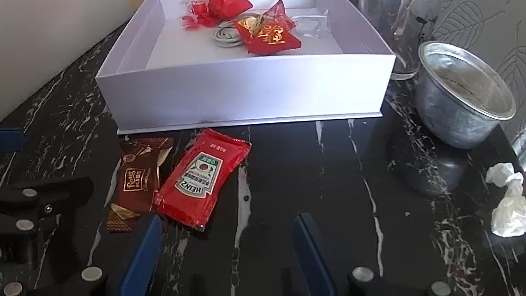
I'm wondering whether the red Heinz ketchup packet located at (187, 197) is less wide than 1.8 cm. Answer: No
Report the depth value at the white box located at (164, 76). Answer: About 18.9 cm.
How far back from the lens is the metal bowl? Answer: Depth: 14.1 cm.
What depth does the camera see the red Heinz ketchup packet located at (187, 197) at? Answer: The depth is 16.9 cm.
